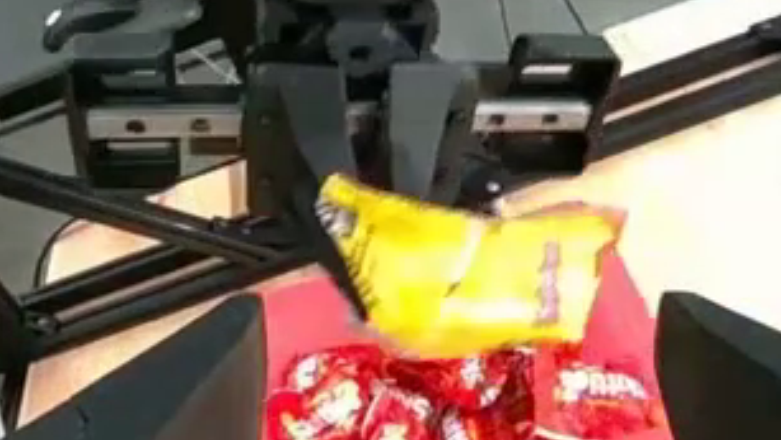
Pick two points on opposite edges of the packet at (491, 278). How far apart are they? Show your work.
Actual span ≈ 6.0 cm
Edge pixels: (345, 261), (595, 291)
Span in pixels = √((595 - 345)² + (291 - 261)²) = 252 px
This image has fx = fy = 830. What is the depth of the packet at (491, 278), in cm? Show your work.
Depth = focal length × actual span / span in pixels = 830 × 6.0 / 252 = 19.8 cm
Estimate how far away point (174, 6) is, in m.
1.04
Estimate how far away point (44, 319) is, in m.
0.70
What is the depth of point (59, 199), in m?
0.61
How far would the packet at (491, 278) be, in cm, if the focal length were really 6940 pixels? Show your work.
Depth = focal length × actual span / span in pixels = 6940 × 6.0 / 252 = 165.2 cm
